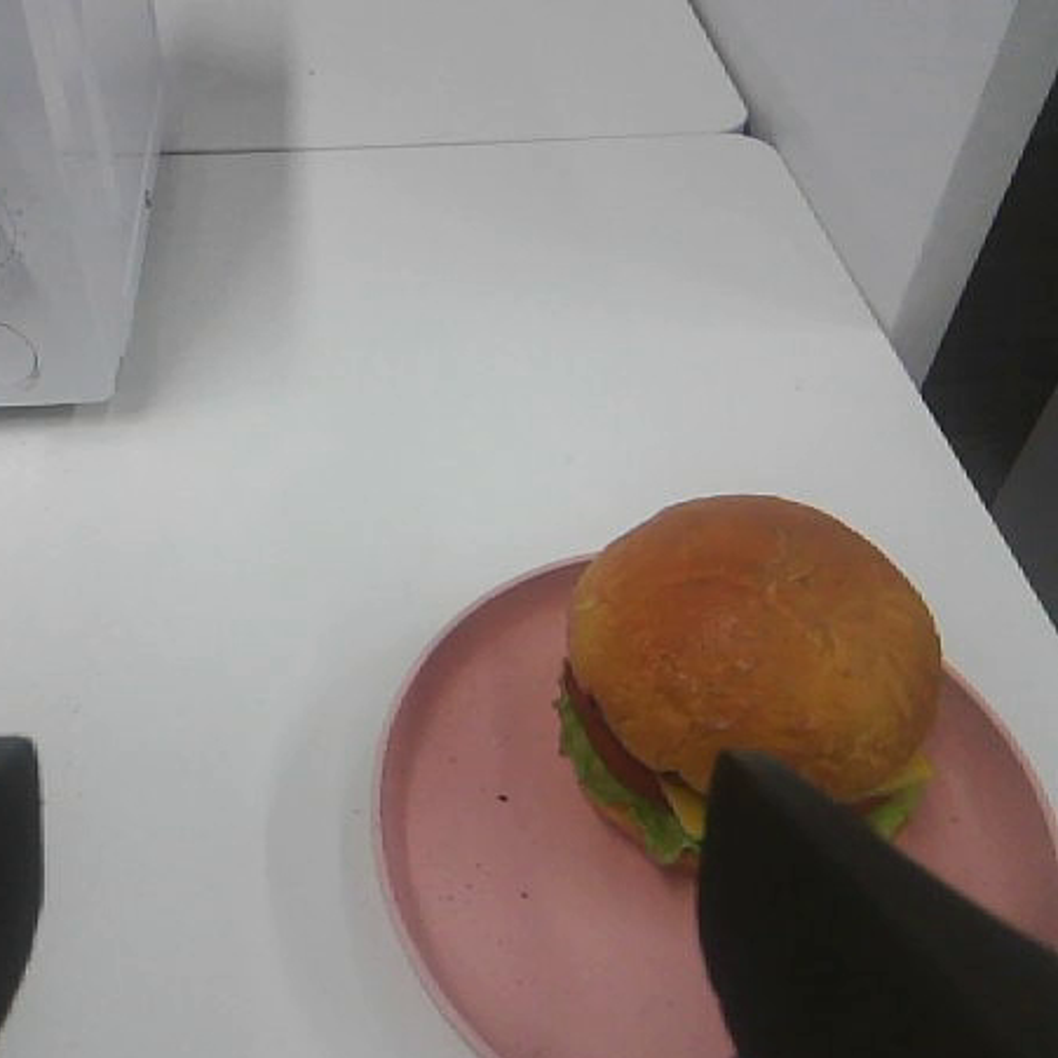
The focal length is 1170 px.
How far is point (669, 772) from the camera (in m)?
0.316
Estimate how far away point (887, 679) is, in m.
0.294
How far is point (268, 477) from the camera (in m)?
0.491
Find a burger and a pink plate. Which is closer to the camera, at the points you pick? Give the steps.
Burger: pixel (740, 622), depth ≈ 30.1 cm
Pink plate: pixel (547, 932), depth ≈ 34.4 cm
Compare the depths: 30.1 < 34.4
Closer: burger
